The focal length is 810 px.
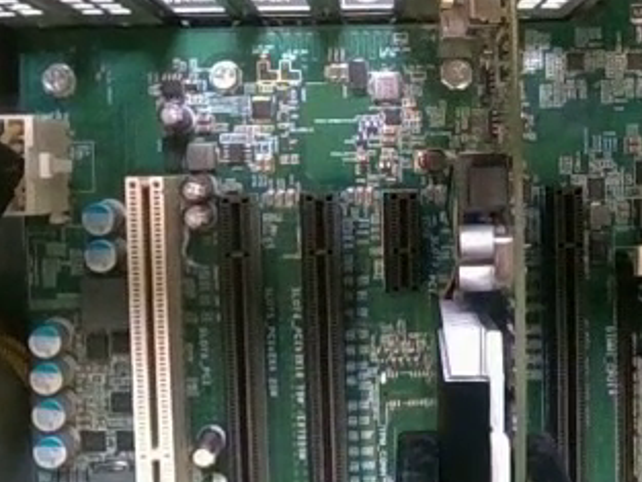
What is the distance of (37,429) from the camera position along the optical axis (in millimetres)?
208

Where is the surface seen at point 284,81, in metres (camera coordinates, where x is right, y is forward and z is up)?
(-0.009, 0.204, 0.040)

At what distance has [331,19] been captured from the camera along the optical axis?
199mm

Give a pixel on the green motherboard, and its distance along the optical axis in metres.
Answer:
[339,119], 0.204 metres

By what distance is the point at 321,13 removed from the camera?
0.20 metres

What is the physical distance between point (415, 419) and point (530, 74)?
0.09 meters

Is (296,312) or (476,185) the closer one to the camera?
(476,185)

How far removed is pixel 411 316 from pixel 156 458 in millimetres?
70

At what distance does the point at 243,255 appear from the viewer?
204 mm

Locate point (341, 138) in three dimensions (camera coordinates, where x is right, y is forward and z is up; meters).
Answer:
(0.005, 0.204, 0.026)

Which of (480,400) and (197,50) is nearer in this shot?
(480,400)

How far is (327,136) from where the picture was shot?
0.20 metres

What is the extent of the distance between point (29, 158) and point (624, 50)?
0.14 metres

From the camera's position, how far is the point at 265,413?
209mm

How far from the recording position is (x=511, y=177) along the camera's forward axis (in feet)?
0.47

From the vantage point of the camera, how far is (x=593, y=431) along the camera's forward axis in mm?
205

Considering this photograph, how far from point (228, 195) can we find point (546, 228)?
79 mm

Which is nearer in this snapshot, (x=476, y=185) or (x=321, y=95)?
(x=476, y=185)
